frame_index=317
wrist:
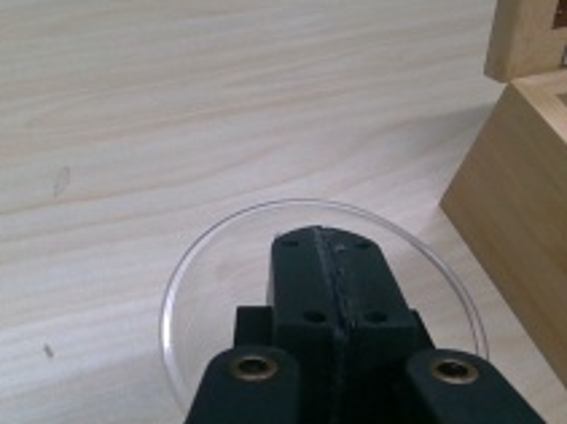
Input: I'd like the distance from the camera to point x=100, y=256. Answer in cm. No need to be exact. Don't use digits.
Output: twenty-four centimetres
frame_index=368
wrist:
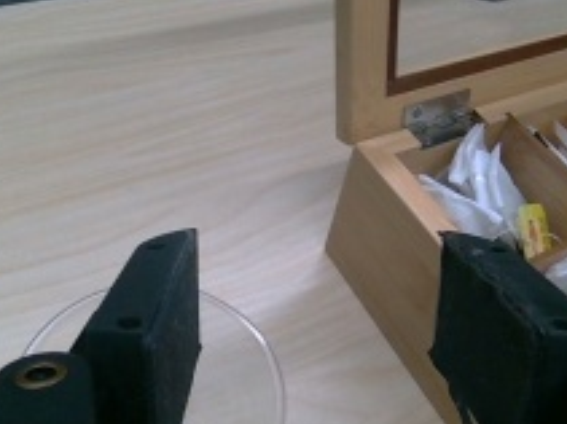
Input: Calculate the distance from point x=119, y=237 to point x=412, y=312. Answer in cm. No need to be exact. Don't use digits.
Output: fifteen centimetres
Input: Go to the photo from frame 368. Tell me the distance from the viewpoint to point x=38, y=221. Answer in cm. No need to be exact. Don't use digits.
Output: thirty centimetres
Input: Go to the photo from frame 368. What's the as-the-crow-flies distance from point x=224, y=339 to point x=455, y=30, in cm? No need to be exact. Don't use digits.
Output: seventeen centimetres
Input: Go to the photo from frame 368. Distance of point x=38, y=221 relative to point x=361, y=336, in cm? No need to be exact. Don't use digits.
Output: seventeen centimetres
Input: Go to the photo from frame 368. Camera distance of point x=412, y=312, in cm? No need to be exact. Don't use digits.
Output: twenty-five centimetres
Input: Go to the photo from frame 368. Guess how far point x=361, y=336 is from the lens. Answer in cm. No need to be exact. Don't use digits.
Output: twenty-seven centimetres
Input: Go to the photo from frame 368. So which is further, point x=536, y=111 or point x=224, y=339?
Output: point x=536, y=111
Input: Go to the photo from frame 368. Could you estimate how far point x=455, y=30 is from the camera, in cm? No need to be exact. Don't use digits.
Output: twenty-six centimetres
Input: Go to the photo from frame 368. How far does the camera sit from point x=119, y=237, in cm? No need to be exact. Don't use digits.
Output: thirty centimetres
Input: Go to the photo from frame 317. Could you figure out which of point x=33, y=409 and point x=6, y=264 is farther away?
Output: point x=6, y=264
